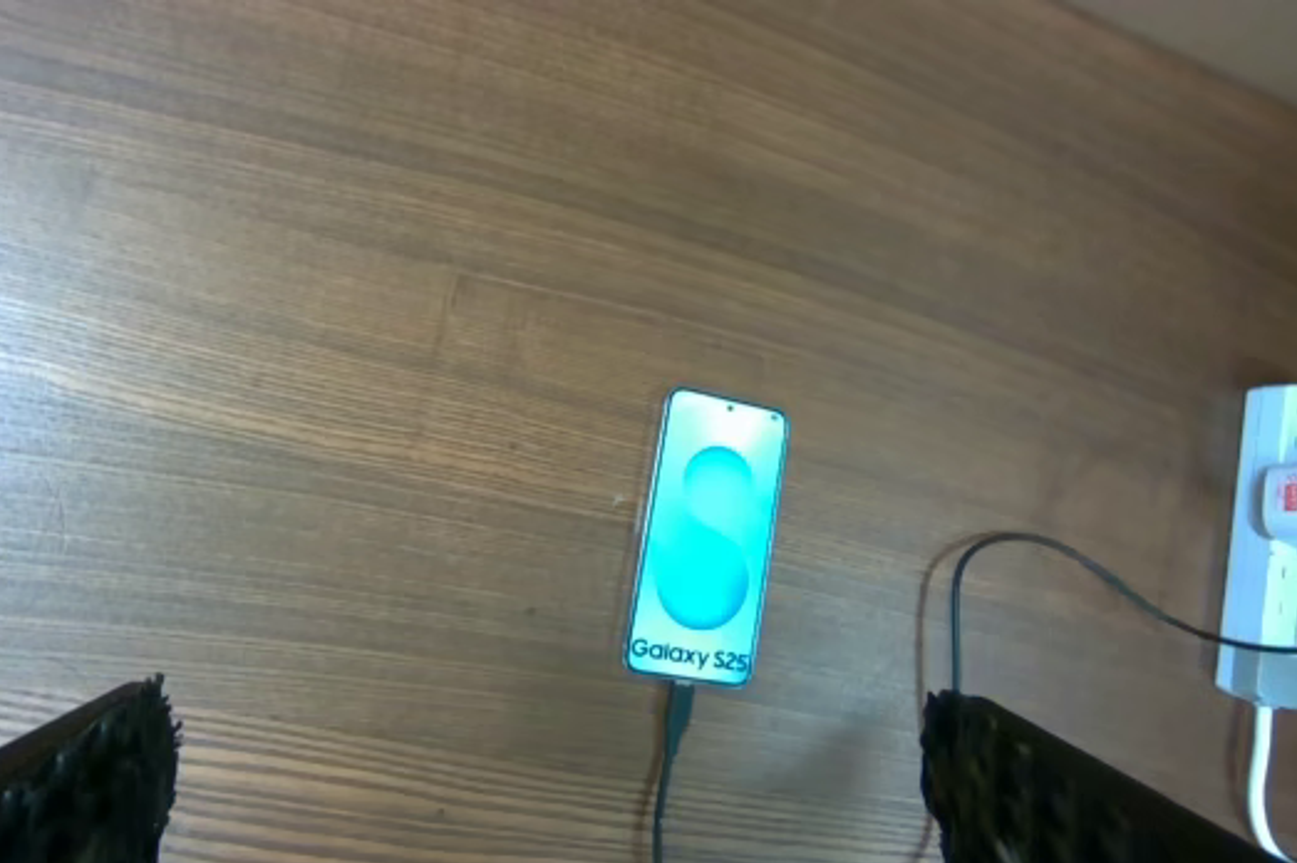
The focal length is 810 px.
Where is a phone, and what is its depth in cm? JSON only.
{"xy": [708, 519], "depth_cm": 41.6}
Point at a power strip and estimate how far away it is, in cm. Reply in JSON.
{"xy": [1275, 581], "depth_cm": 50.5}
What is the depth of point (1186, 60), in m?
0.549
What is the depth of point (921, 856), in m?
0.445
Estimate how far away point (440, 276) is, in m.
0.394
